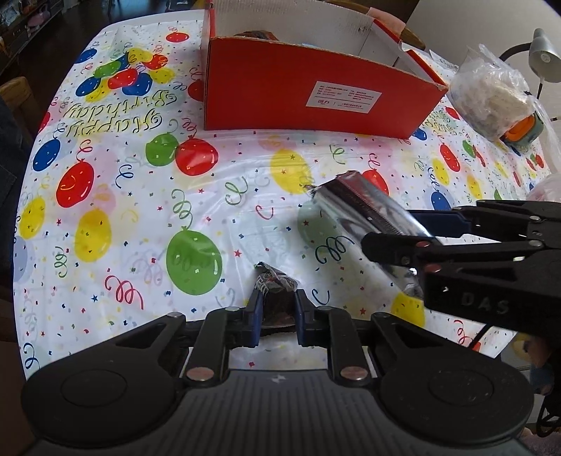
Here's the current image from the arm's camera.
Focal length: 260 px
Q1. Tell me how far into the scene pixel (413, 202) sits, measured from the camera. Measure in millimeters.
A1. around 281 mm

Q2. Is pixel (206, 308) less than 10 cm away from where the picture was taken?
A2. no

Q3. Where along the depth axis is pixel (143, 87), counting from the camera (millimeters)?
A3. around 260 mm

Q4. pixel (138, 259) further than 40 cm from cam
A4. no

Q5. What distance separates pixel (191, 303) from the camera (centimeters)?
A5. around 18.3 cm

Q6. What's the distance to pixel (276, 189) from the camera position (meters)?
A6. around 0.241 m

